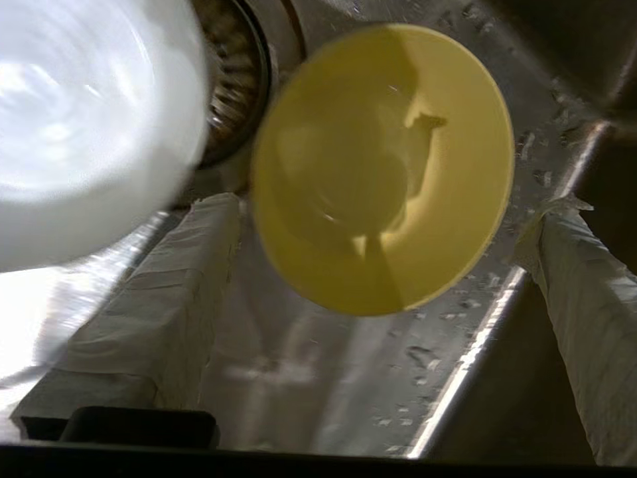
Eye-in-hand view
I'd like the distance from the camera to point [69, 107].

183 mm or so.

If I'm looking through this camera, how far away is point [274, 443]?

Looks like 279 mm.

What distance is point [478, 451] from the camera at?

I'd estimate 283 mm.

From where this photo was taken, how far away is point [318, 324]?

I'd estimate 270 mm.

How far back from the lens is point [237, 317]?

Depth: 251 mm.

Next, the distance between point [553, 113] and point [318, 324].

Estimated: 205 mm.

Camera distance of point [553, 113]?

Close to 269 mm.

how far away is point [296, 340] from the camera in this shot

Estimated at 268 mm.

